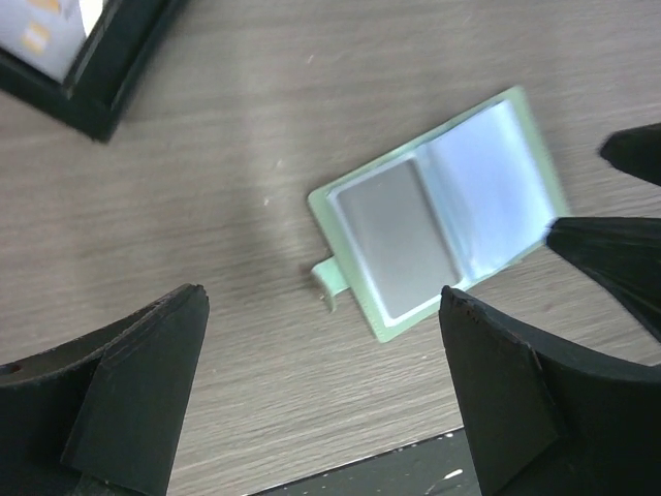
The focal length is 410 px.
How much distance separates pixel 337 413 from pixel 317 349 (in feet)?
0.146

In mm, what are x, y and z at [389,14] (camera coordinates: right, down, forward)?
(35, -140, 240)

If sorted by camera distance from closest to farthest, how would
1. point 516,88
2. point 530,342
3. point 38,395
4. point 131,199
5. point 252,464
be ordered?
1. point 38,395
2. point 530,342
3. point 131,199
4. point 252,464
5. point 516,88

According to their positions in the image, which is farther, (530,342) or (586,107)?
(586,107)

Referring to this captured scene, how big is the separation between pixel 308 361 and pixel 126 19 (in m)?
0.197

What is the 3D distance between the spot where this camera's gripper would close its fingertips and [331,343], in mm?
108

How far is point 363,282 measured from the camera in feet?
0.820

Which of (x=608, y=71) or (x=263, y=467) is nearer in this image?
(x=263, y=467)

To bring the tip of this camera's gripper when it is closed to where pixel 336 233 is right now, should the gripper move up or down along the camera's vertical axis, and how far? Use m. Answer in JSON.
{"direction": "up", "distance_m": 0.029}

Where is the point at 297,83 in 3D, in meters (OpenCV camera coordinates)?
(-0.019, -0.095, 0.230)

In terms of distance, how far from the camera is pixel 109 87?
0.580 feet

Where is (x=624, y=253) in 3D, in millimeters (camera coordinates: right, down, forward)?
(96, 1, 132)

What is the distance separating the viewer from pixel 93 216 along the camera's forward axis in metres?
0.210

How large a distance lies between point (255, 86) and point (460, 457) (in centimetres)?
27.6

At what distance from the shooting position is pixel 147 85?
0.690 feet

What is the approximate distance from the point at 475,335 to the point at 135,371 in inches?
3.47

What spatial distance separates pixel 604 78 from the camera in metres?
0.282

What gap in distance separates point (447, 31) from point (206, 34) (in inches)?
5.70

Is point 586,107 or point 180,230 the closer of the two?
point 180,230

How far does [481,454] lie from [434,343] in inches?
6.32

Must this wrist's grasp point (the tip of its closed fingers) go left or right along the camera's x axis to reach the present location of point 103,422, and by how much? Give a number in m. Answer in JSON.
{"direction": "left", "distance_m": 0.042}

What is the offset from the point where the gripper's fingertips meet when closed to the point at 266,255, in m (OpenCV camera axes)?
(-0.034, -0.015, 0.085)

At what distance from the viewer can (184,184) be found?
220 mm

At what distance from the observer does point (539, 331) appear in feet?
0.324

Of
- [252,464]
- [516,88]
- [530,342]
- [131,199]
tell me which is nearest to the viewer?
[530,342]

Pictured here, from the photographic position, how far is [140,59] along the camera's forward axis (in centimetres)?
18.2

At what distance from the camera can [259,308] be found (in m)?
0.237
